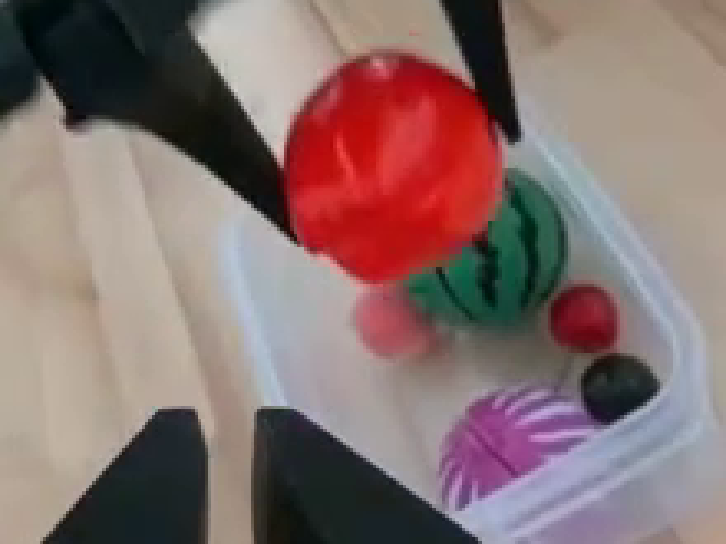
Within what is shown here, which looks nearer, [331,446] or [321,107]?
[331,446]

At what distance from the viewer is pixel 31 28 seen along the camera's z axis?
10.10 inches

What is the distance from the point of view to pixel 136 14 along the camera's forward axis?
0.688 feet

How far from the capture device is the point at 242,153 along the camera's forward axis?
28.6 centimetres

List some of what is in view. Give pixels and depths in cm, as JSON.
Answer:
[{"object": "small pink ball", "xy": [400, 328], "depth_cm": 42.8}]

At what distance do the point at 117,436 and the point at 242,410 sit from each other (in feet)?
0.241

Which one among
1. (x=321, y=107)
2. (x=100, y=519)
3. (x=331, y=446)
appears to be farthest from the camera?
(x=321, y=107)

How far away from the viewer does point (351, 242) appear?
0.282 meters

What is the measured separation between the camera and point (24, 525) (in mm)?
508

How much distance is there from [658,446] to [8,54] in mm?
197

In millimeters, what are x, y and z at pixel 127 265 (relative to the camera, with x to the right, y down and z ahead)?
(-130, -4, 579)

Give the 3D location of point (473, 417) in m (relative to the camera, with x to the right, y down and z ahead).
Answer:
(0.034, 0.048, 0.367)

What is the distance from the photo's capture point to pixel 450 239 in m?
0.290

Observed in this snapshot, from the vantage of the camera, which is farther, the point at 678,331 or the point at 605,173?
the point at 605,173

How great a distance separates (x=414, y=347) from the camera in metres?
0.432

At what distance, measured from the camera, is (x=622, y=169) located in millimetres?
449

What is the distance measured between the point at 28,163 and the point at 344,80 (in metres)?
0.461

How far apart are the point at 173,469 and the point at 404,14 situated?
50.5 centimetres
